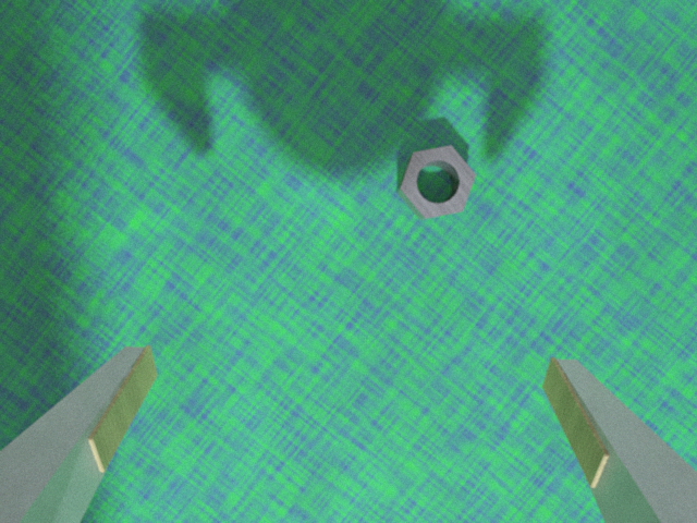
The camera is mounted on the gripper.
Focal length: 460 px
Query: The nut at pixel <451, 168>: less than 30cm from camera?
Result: Yes.
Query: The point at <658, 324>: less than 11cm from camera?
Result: No.
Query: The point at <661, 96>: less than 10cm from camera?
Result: No.
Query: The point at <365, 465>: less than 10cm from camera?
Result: No.
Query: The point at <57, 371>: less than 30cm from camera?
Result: Yes.
